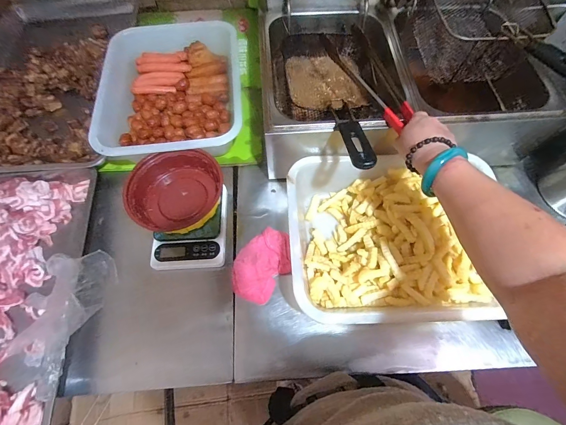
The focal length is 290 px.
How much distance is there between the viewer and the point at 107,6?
838 mm

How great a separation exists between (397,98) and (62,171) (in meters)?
0.685

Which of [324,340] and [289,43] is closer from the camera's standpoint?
[324,340]

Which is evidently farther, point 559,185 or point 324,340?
point 559,185

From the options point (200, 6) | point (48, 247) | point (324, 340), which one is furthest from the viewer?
point (200, 6)

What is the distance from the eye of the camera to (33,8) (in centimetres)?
83.0

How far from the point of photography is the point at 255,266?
0.524 meters

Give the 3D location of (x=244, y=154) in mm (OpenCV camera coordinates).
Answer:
(-85, -129, 651)

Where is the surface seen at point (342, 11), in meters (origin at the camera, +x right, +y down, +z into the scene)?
(0.129, -0.437, 0.633)

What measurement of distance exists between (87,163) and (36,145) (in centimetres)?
12.4

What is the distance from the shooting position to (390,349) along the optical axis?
0.497m

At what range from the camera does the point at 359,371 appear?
483 mm

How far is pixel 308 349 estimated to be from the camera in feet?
1.644

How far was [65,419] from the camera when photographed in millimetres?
941

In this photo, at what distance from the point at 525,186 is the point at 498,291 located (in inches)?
18.75

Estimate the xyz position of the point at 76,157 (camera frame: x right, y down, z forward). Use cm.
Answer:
(-43.9, -11.6, 61.6)

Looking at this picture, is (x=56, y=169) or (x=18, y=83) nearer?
(x=56, y=169)

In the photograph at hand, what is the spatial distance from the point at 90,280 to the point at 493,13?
0.958 m

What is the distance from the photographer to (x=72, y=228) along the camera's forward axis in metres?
0.589

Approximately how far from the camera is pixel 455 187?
13.13 inches

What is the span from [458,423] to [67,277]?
1.793 ft

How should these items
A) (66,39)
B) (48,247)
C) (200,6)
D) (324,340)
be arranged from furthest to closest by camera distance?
1. (200,6)
2. (66,39)
3. (48,247)
4. (324,340)

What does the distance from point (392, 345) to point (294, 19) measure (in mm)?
683
